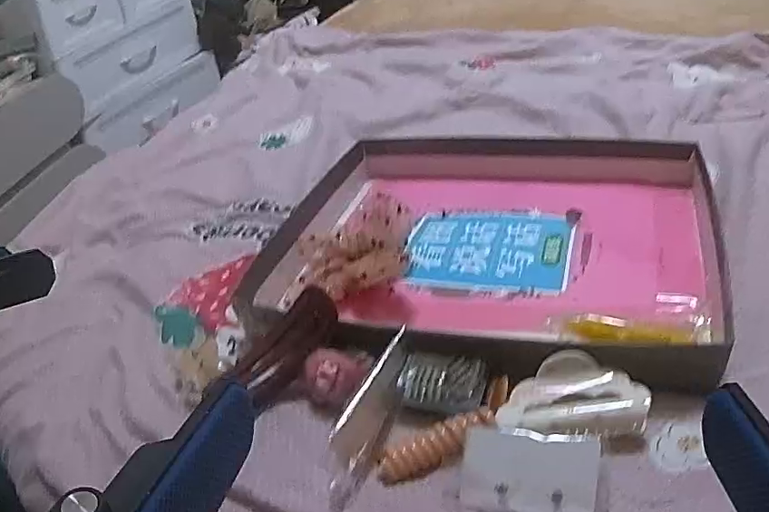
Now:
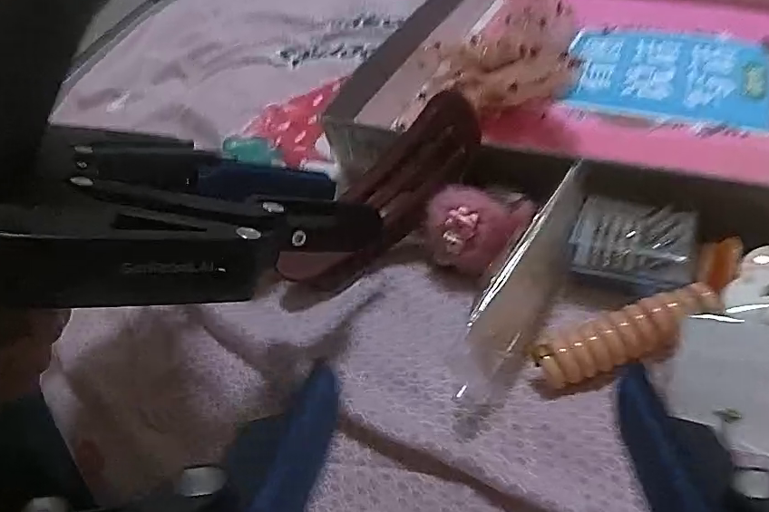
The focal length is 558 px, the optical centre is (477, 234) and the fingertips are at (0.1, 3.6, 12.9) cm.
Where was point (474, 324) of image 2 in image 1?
[333, 438]
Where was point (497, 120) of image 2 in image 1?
[356, 297]
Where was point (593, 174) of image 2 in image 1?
[411, 340]
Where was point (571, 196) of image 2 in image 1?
[397, 354]
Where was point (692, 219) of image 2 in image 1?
[479, 365]
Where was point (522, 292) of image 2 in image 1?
[366, 418]
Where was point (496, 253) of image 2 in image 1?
[349, 392]
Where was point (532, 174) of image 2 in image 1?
[373, 340]
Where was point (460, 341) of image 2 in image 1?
[327, 450]
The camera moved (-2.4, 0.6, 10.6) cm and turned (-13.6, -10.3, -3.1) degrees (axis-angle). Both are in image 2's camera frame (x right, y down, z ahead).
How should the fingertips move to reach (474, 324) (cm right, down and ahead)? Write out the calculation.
In image 1: (333, 438)
Lens distortion: too large to triangulate
Depth ≈ 15.7 cm
Right of the camera = (x − centre x) × depth ÷ focal length = (474 − 477) × 15.7 ÷ 558 = -0.1 cm
Down from the camera = (y − centre y) × depth ÷ focal length = (324 − 234) × 15.7 ÷ 558 = 2.5 cm
From the fingertips = (right, down, depth) − fingertips = (-0.1, 2.5, 15.7) − (0.1, 3.6, 12.9) = (-0.2, -1.1, 2.8) cm
Between the fingers? no
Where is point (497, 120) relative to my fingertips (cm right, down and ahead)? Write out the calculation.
In image 1: (356, 297)
Lens distortion: small
Corrected for the turn = (356, 297) rotated by (13.6, 10.3, 3.1) degrees = (459, 160)
Disparity in y = 160 − 120 = 40 px
Pixels from centre = 160 − 234 = -74 px
Depth = (focal length × move down − pixels from centre × move ahead) ÷ disparity = (558 × 0.6 − (-74) × 10.6) ÷ 40 = (334.8 − (-784.4)) ÷ 40 = 1119.2 ÷ 40 = 28.0 cm
Right of the camera = (x − centre x) × depth ÷ focal length = (497 − 477) × 28.0 ÷ 558 = 1.0 cm
Down from the camera = (y − centre y) × depth ÷ focal length = (120 − 234) × 28.0 ÷ 558 = -5.7 cm
From the fingertips = (right, down, depth) − fingertips = (1.0, -5.7, 28.0) − (0.1, 3.6, 12.9) = (0.9, -9.3, 15.1) cm
Between the fingers? no
